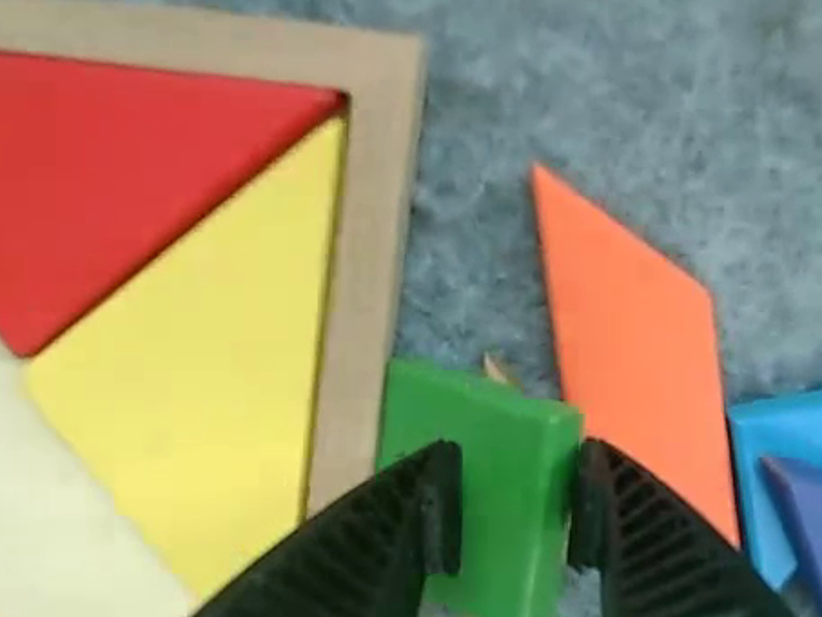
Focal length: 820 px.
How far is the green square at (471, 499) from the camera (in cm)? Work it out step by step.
Real size ≈ 3.7 cm
Edges: (457, 614), (487, 378)
Size in pixels = √((487 - 457)² + (614 - 378)²) = 238 px
Distance from the camera = focal length · real size / size in pixels = 820 · 3.7 / 238 = 12.7 cm
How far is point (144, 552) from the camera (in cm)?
14.5
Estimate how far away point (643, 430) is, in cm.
13.4
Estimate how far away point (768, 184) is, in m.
0.137
